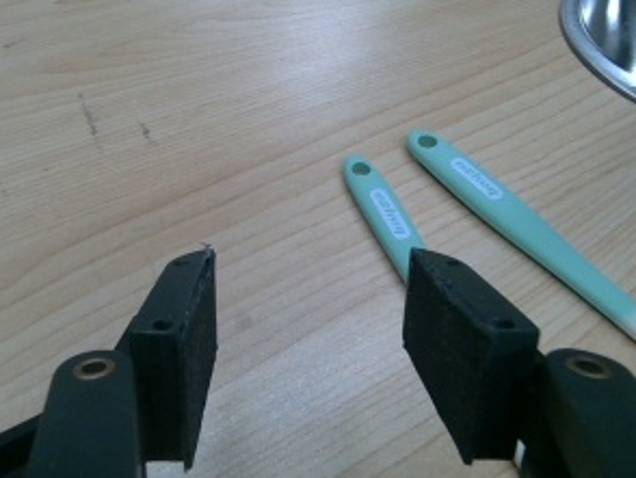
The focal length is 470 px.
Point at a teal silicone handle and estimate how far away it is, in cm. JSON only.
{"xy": [383, 210], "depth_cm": 17.8}
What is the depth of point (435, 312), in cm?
8.8
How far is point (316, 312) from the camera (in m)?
0.164
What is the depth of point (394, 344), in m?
0.158
